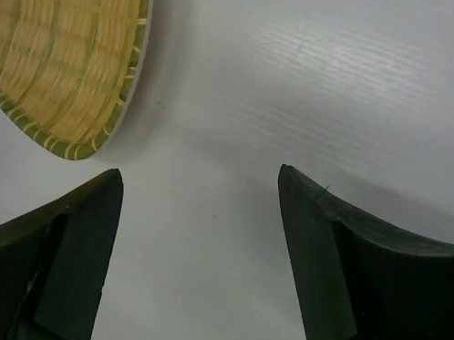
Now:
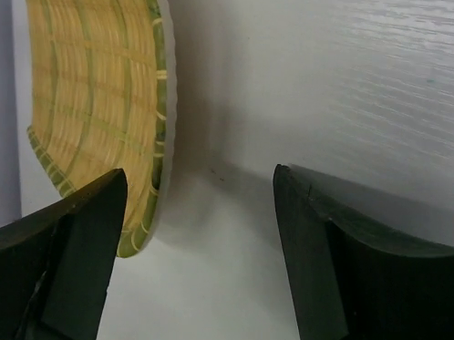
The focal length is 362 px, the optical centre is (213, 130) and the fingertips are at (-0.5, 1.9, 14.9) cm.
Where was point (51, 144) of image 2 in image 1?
[1, 78]
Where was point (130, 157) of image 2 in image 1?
[87, 91]
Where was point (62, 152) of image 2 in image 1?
[13, 85]
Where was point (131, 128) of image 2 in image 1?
[91, 69]
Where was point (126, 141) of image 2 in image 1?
[83, 79]
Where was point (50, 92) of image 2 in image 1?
[7, 32]
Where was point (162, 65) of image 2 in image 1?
[143, 16]
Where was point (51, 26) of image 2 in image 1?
out of view
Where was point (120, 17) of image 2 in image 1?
out of view
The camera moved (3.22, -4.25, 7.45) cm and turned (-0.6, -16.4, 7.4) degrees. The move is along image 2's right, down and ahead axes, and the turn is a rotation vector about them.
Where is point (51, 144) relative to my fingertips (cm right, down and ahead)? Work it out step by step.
In image 1: (1, 78)
Lens distortion: small
Corrected for the turn = (1, 78) rotated by (0.6, 16.4, -7.4) degrees = (118, 99)
Parallax in x = 118 - 51 = 67 px
Pixels from centre = 118 - 213 = -95 px
Depth = (focal length × move right - pixels from centre × move ahead) / parallax = (362 × 3.22 - (-95) × 7.45) / 67 = (1165.64 - (-707.75)) / 67 = 1873.39 / 67 = 28.0 cm
Right of the camera = (x - centre x) × depth / focal length = (51 - 213) × 28.0 / 362 = -12.5 cm
Down from the camera = (y - centre y) × depth / focal length = (144 - 130) × 28.0 / 362 = 1.1 cm
From the fingertips = (right, down, depth) - fingertips = (-12.5, 1.1, 28.0) - (-0.5, 1.9, 14.9) = (-12.0, -0.8, 13.1) cm
Would the fingertips close on that exact spot? no
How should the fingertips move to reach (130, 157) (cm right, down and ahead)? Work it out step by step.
In image 1: (87, 91)
Lens distortion: small
Corrected for the turn = (87, 91) rotated by (0.6, 16.4, -7.4) degrees = (191, 99)
Parallax in x = 191 - 130 = 61 px
Pixels from centre = 191 - 213 = -22 px
Depth = (focal length × move right - pixels from centre × move ahead) / parallax = (362 × 3.22 - (-22) × 7.45) / 61 = (1165.64 - (-163.9)) / 61 = 1329.54 / 61 = 21.8 cm
Right of the camera = (x - centre x) × depth / focal length = (130 - 213) × 21.8 / 362 = -5.0 cm
Down from the camera = (y - centre y) × depth / focal length = (157 - 130) × 21.8 / 362 = 1.6 cm
From the fingertips = (right, down, depth) - fingertips = (-5.0, 1.6, 21.8) - (-0.5, 1.9, 14.9) = (-4.5, -0.3, 6.9) cm
Would the fingertips close on that exact spot? no
